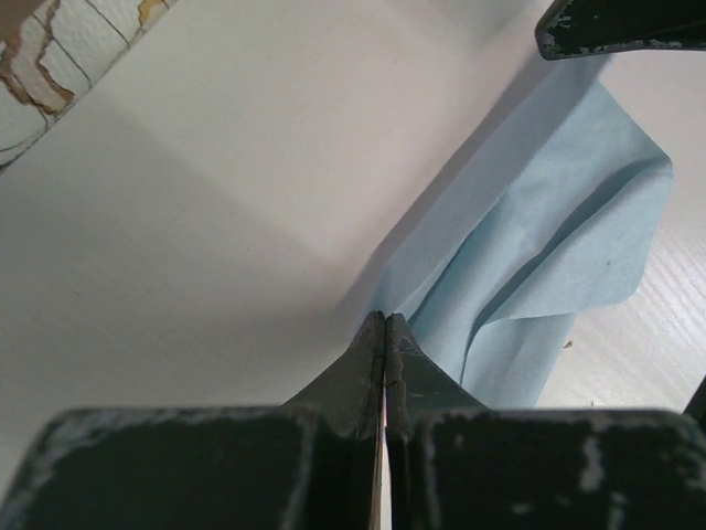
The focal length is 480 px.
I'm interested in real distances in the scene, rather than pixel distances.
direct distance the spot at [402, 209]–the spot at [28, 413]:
4.7 inches.
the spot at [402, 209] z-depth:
6.2 inches.
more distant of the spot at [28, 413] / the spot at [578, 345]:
The spot at [578, 345].
